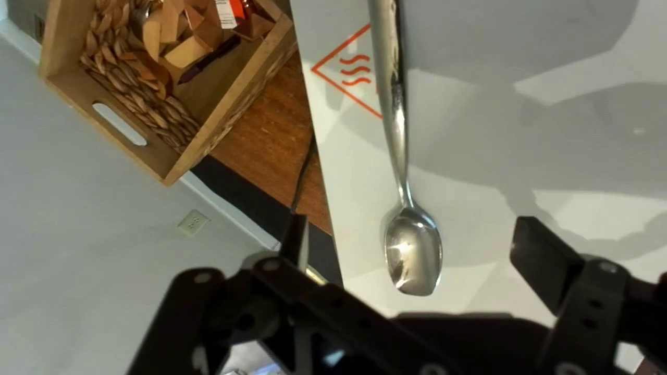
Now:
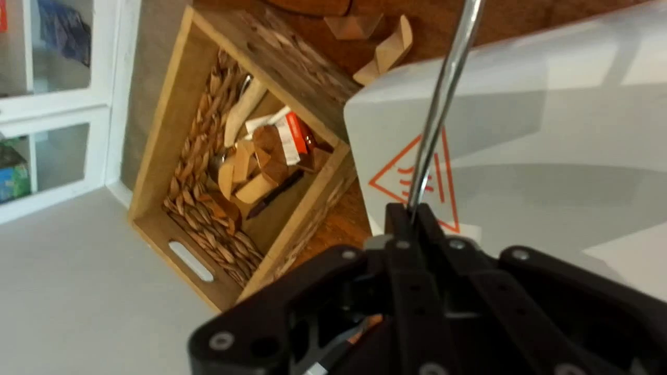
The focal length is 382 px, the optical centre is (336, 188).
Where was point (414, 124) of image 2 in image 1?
[359, 16]
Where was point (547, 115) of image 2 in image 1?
[476, 25]
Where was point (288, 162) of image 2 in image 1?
[223, 26]
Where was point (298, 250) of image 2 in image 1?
[235, 120]
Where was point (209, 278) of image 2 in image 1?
[142, 142]
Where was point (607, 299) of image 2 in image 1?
on the gripper
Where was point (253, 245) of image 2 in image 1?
[187, 111]
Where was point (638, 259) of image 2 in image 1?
[518, 153]
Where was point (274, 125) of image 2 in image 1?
out of view
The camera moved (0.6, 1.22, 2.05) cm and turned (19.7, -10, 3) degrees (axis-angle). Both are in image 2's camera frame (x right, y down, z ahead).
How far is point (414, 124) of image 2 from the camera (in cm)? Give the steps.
In image 1: (359, 16)
Lens distortion: small
With the camera's turn undone = (359, 16) rotated by (-19.7, 10, -3) degrees = (418, 153)
Shift in y = 153 - 124 = 29 px
Pixels from centre = 153 - 188 = -35 px
Depth = (focal length · move down - pixels from centre · move ahead) / shift = (382 · 1.22 - (-35) · 2.05) / 29 = (466.04 - (-71.75)) / 29 = 537.79 / 29 = 18.5 cm
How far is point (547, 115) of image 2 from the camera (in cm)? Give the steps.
In image 1: (476, 25)
Lens distortion: small
With the camera's turn undone = (476, 25) rotated by (-19.7, 10, -3) degrees = (536, 150)
Shift in y = 150 - 115 = 35 px
Pixels from centre = 150 - 188 = -38 px
Depth = (focal length · move down - pixels from centre · move ahead) / shift = (382 · 1.22 - (-38) · 2.05) / 35 = (466.04 - (-77.9)) / 35 = 543.94 / 35 = 15.5 cm
